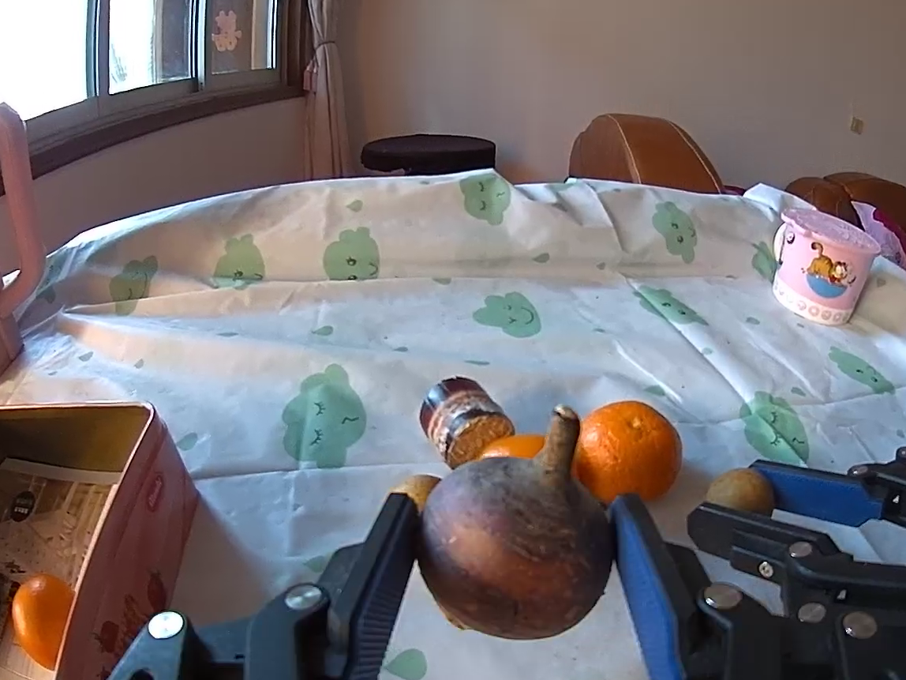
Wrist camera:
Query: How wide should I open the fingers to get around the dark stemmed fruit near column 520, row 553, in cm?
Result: 4.5
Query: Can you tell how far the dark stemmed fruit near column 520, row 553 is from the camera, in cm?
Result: 9.7
